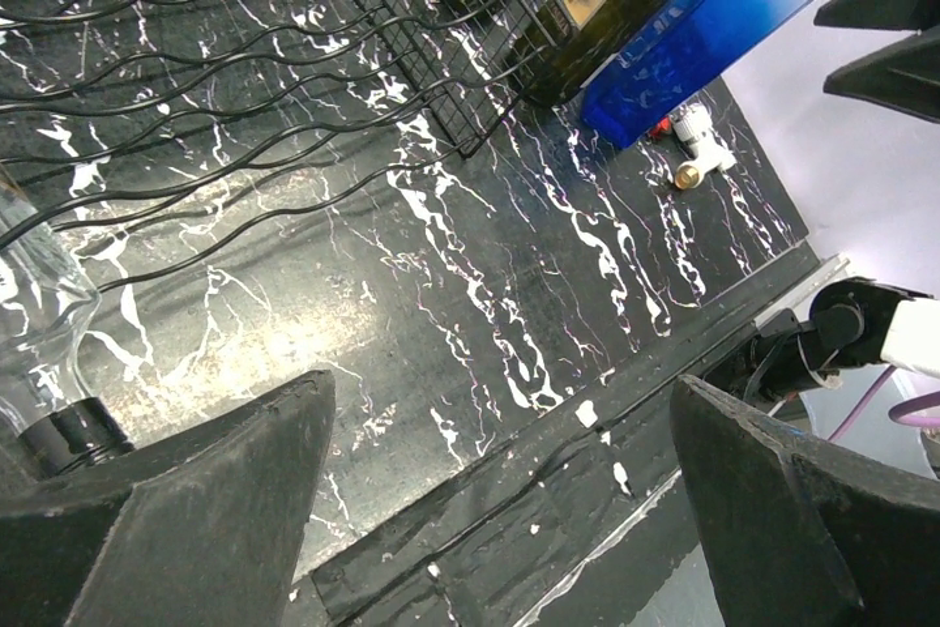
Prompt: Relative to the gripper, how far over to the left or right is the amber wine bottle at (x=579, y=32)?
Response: Right: 58 mm.

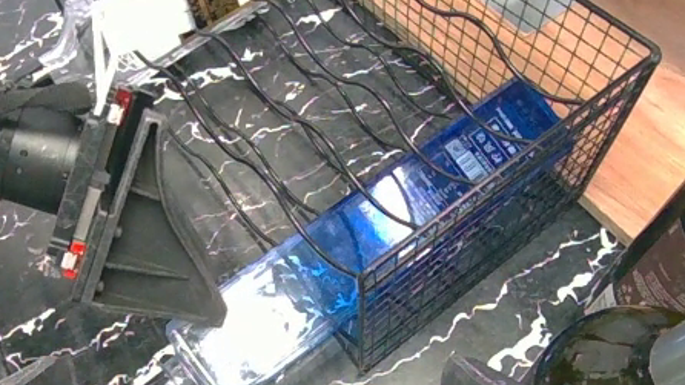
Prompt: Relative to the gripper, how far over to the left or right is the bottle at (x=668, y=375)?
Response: Right: 117 mm.

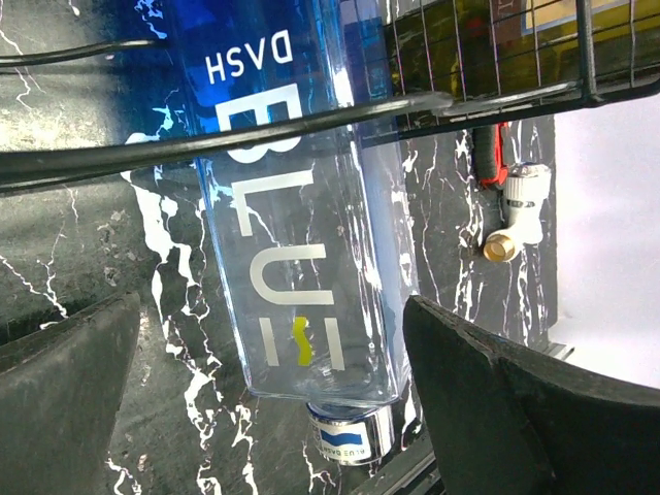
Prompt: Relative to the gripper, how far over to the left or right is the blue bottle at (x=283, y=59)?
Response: Right: 4 mm.

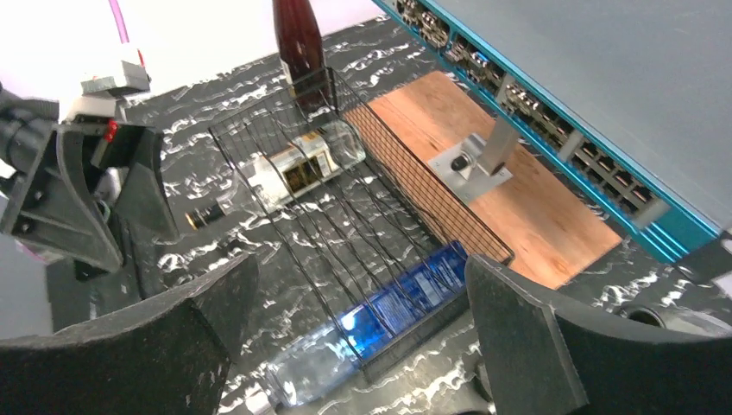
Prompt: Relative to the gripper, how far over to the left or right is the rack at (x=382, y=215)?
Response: Right: 31 mm.

